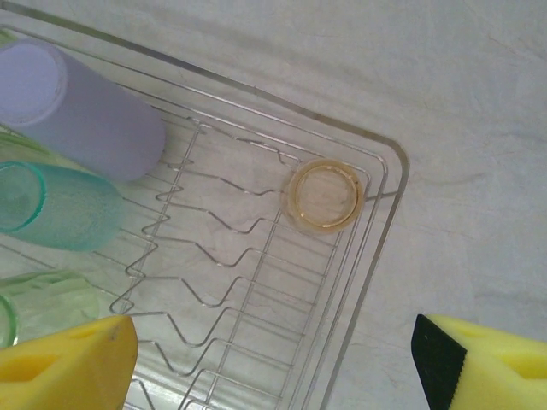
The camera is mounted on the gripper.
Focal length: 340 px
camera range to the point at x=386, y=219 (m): 0.351
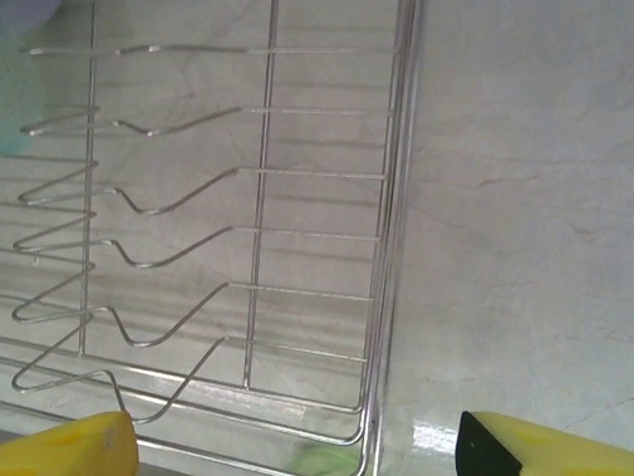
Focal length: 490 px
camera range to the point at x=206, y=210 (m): 0.293
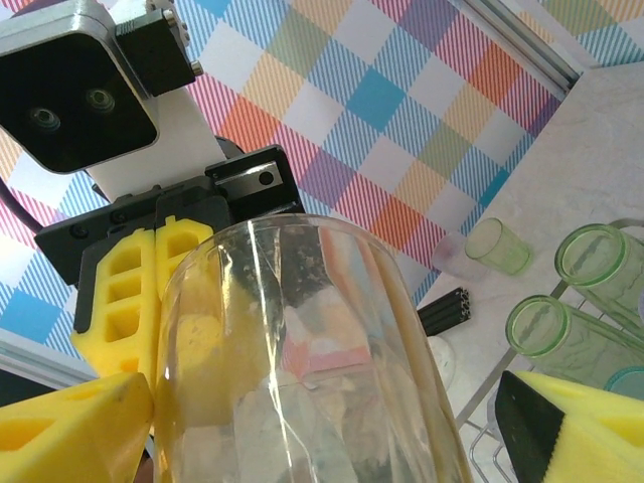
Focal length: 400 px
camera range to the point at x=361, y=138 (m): 0.759
